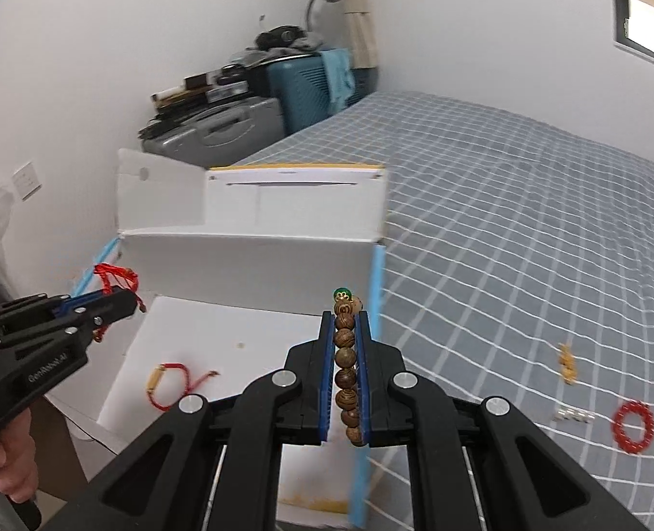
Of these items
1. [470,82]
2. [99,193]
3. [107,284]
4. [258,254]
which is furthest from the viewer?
[470,82]

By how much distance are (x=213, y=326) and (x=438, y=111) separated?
0.979 m

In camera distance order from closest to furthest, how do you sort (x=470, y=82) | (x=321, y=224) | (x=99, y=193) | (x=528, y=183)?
(x=321, y=224) → (x=528, y=183) → (x=99, y=193) → (x=470, y=82)

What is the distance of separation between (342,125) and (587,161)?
82.7 centimetres

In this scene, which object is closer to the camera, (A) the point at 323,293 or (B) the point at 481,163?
(A) the point at 323,293

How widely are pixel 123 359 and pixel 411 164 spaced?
2.356ft

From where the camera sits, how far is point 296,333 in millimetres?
345

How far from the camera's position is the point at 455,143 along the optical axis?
76.2 centimetres

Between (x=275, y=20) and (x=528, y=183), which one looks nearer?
(x=528, y=183)

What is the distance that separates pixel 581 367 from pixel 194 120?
1049 mm

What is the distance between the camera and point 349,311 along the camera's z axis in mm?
119

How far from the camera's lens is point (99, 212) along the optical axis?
2.558 ft

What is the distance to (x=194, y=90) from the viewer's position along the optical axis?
0.786m

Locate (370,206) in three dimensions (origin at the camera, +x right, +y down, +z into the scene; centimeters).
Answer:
(7.2, -9.9, 48.8)

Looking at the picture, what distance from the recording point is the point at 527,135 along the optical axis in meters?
0.723

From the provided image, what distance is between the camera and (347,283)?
31.0 centimetres

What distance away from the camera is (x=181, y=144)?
0.703 metres

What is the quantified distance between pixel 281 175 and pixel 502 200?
1.485 feet

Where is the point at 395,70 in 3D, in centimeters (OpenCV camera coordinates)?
(28.1, -82.7, 104.6)

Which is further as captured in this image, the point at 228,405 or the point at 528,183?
the point at 528,183

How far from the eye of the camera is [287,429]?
0.208ft

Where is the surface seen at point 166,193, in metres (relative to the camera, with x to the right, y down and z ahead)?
(-0.262, -0.112, 0.423)

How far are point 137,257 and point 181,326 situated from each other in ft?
0.369
